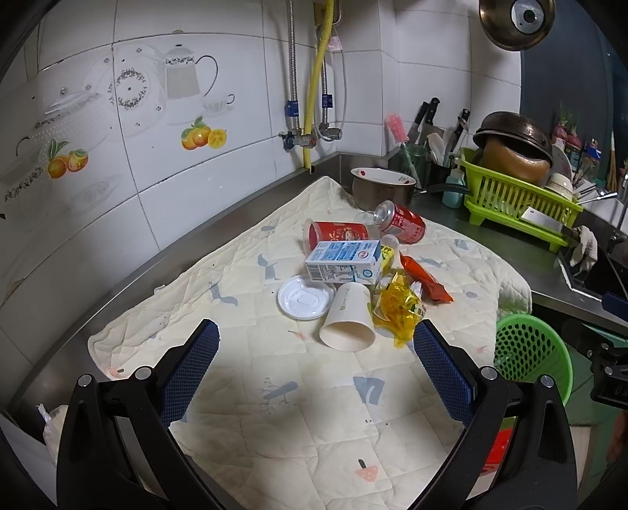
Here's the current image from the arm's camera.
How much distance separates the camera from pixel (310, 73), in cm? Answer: roughly 51.4 cm
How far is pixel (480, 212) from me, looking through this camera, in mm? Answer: roughly 558 mm
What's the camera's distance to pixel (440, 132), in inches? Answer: roughly 29.3 in
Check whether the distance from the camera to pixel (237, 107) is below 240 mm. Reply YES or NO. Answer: NO
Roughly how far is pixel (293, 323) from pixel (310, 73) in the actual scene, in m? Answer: roughly 0.609 m
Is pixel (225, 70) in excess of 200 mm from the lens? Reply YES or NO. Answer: YES
